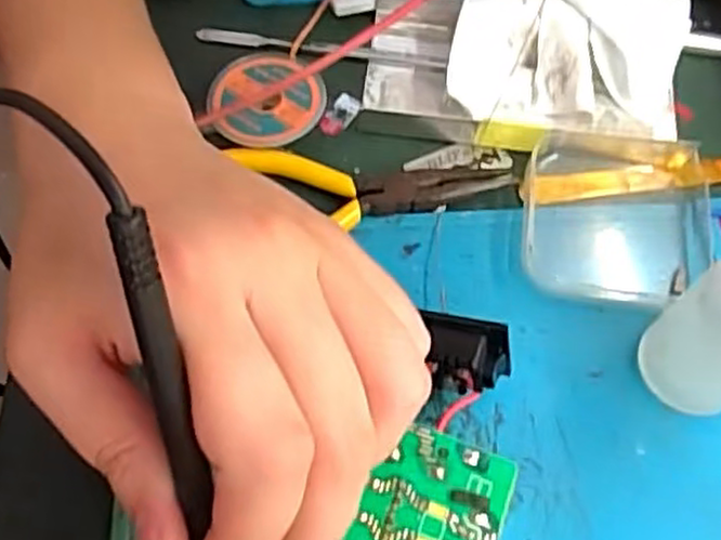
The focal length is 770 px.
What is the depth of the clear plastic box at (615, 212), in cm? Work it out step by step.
Opposite edges: (522, 220), (710, 220)
Physical size: about 6.8 cm
Apparent size = 710 - 522 = 188 px
Distance from the camera = focal length * physical size / apparent size = 770 * 6.8 / 188 = 27.9 cm
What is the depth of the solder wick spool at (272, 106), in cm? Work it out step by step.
Opposite edges: (206, 100), (326, 100)
Physical size: about 4.7 cm
Apparent size = 326 - 206 = 120 px
Distance from the camera = focal length * physical size / apparent size = 770 * 4.7 / 120 = 30.2 cm
